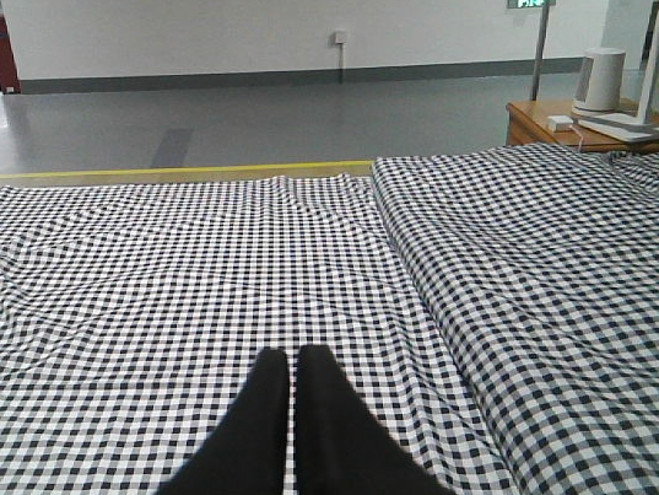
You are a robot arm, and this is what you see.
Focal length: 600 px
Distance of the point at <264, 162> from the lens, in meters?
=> 3.197m
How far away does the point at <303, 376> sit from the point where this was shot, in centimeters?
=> 10.1cm
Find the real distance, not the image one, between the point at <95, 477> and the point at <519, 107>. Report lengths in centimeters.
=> 179.7cm
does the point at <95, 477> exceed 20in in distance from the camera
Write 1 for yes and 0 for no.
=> 1
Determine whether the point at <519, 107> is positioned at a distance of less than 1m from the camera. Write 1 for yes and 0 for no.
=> 0
